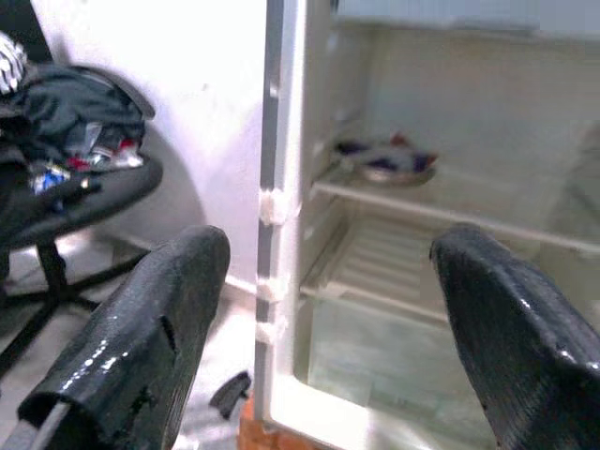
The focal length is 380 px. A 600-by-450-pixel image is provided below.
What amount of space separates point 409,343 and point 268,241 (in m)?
0.276

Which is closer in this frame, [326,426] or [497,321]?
[497,321]

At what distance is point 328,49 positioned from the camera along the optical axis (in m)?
0.438

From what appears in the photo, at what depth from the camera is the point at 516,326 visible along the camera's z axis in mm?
64

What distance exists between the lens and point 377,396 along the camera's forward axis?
64.0 centimetres

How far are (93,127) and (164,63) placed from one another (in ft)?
0.807

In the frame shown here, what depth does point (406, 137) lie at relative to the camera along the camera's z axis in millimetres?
678

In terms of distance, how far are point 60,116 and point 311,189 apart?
2.128 ft

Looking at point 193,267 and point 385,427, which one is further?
point 385,427

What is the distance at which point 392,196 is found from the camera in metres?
0.491

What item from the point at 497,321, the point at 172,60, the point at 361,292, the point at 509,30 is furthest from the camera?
the point at 172,60

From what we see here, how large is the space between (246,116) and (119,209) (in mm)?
363

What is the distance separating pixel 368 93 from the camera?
2.173ft

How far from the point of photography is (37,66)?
0.857 meters

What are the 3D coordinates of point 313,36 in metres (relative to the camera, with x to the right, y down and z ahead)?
(0.016, -0.193, 0.392)

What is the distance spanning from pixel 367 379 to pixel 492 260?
2.031ft

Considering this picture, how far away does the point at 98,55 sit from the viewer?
1.036 metres

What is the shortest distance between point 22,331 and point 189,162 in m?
0.583

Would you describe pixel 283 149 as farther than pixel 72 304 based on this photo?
No

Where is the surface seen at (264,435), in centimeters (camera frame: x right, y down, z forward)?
(-6.2, 39.4, 69.6)

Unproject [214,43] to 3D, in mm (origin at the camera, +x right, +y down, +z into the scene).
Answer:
(-196, -414, 879)

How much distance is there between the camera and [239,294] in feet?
3.752

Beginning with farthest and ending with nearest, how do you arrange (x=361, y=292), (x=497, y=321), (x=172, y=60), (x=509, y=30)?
(x=172, y=60)
(x=361, y=292)
(x=509, y=30)
(x=497, y=321)
